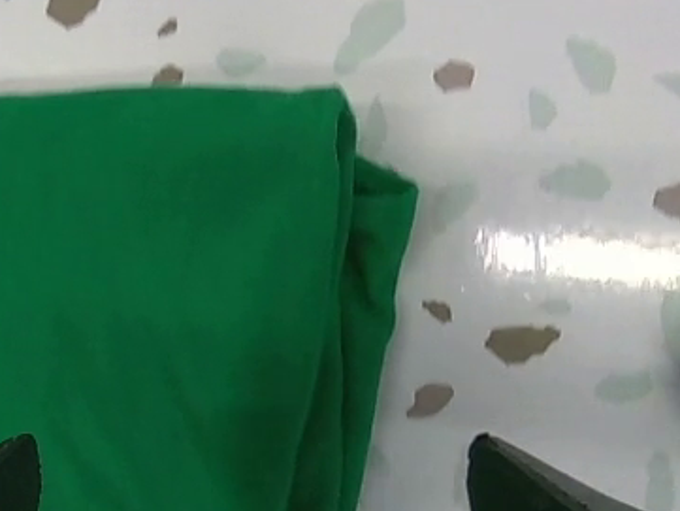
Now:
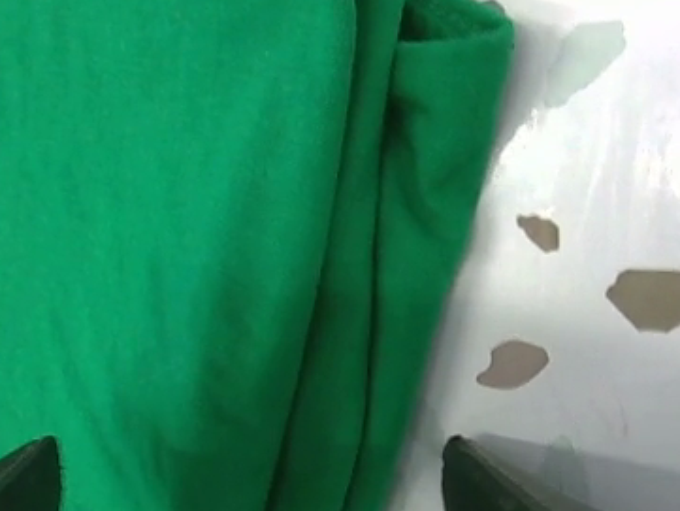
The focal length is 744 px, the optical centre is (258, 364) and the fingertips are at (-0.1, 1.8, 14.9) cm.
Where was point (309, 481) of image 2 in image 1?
[315, 507]
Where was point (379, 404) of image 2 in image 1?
[352, 441]
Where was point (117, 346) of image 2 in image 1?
[135, 439]
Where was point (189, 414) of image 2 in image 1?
[226, 482]
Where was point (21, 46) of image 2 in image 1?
[1, 196]
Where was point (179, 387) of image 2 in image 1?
[216, 463]
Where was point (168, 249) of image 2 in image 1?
[181, 352]
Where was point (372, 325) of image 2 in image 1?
[345, 386]
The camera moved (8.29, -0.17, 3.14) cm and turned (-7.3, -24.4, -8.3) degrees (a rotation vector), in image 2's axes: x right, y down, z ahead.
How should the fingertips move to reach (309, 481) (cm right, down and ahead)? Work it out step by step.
In image 1: (315, 507)
Lens distortion: small
Corrected for the turn = (315, 507) rotated by (7.3, 24.4, 8.3) degrees = (643, 454)
Shift in x = 643 - 309 = 334 px
Pixels from centre = 643 - 258 = 385 px
Depth = (focal length · move right - pixels from centre · move ahead) / shift = (744 · 8.29 - 385 · 3.14) / 334 = (6167.76 - 1208.9) / 334 = 4958.86 / 334 = 14.8 cm
Right of the camera = (x - centre x) · depth / focal length = (309 - 258) · 14.8 / 744 = 1.0 cm
Down from the camera = (y - centre y) · depth / focal length = (481 - 364) · 14.8 / 744 = 2.3 cm
Offset = (right, down, depth) - fingertips = (1.0, 2.3, 14.8) - (-0.1, 1.8, 14.9) = (1.1, 0.5, -0.1) cm
Between the fingers? yes
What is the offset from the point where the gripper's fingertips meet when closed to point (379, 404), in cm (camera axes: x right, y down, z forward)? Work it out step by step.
In image 1: (352, 441)
Lens distortion: small
Corrected for the turn = (352, 441) rotated by (7.3, 24.4, 8.3) degrees = (705, 390)
Shift in x = 705 - 379 = 326 px
Pixels from centre = 705 - 258 = 447 px
Depth = (focal length · move right - pixels from centre · move ahead) / shift = (744 · 8.29 - 447 · 3.14) / 326 = (6167.76 - 1403.58) / 326 = 4764.18 / 326 = 14.6 cm
Right of the camera = (x - centre x) · depth / focal length = (379 - 258) · 14.6 / 744 = 2.4 cm
Down from the camera = (y - centre y) · depth / focal length = (404 - 364) · 14.6 / 744 = 0.8 cm
Offset = (right, down, depth) - fingertips = (2.4, 0.8, 14.6) - (-0.1, 1.8, 14.9) = (2.5, -1.0, -0.3) cm
Between the fingers? maybe
